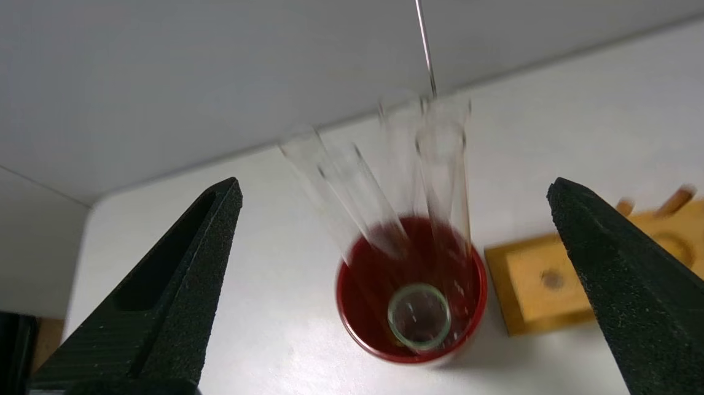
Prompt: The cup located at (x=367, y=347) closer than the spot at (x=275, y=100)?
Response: Yes

